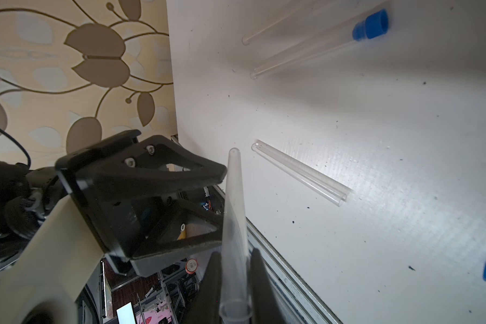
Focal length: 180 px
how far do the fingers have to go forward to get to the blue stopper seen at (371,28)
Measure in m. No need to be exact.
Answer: In the gripper's forward direction, the gap from the tips to the blue stopper seen at (371,28) measures 0.11m.
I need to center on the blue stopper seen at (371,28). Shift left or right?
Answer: For alignment with the blue stopper seen at (371,28), the direction of travel is right.
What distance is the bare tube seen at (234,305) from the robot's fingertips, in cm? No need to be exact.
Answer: The distance from the fingertips to the bare tube seen at (234,305) is 2cm.
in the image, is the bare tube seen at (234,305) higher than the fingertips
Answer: No.
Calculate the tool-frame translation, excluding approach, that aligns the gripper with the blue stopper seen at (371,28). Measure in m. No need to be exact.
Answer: The sideways and vertical offset from the gripper's axis to the blue stopper seen at (371,28) is 0.11m right and 0.11m up.
